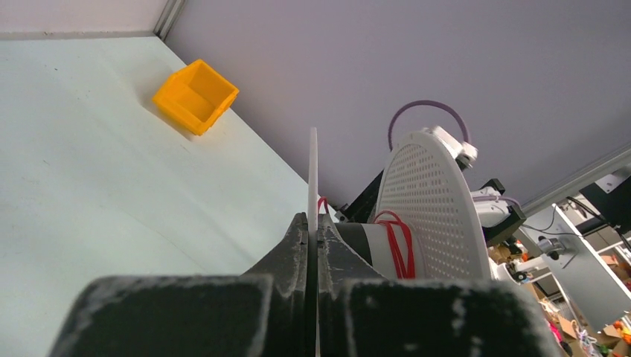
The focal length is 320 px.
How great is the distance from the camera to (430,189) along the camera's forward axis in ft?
0.566

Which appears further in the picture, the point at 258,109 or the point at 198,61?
the point at 258,109

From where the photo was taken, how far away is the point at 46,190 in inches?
17.43

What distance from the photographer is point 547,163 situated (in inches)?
29.98

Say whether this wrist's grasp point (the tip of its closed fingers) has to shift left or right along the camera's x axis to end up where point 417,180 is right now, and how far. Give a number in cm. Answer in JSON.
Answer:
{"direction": "right", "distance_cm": 6.0}

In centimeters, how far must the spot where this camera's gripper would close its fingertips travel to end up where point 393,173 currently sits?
9.7

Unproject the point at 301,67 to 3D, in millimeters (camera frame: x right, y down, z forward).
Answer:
(-43, -293, 838)

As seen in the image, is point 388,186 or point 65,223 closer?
point 388,186

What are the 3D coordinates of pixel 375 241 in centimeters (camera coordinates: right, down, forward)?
(3.8, 4.1, 21.1)

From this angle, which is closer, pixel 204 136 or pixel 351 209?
pixel 351 209

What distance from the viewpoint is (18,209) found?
0.408 m

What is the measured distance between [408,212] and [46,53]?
0.723 meters

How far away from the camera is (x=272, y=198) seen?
76.6 cm

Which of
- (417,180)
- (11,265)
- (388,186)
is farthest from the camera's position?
(11,265)

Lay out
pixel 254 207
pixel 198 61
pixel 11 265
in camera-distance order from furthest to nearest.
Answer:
pixel 198 61, pixel 254 207, pixel 11 265

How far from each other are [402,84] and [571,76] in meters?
0.352

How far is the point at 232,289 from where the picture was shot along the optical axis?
0.109ft

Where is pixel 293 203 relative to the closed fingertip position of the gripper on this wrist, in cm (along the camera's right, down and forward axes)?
(-6.0, 4.2, 65.7)

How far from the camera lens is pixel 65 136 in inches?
20.04

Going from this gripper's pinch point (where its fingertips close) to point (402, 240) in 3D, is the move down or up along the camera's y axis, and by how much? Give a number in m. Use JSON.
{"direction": "down", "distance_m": 0.020}

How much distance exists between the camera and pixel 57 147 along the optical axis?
1.605 feet

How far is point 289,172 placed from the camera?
0.882 metres

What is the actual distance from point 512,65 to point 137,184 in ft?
2.619

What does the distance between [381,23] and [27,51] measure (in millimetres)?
700

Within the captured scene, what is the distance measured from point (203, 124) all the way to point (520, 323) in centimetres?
71.6

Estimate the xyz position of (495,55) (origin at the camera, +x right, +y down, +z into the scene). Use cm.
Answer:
(39.2, -27.4, 70.2)

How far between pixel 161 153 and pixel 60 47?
28.2 cm
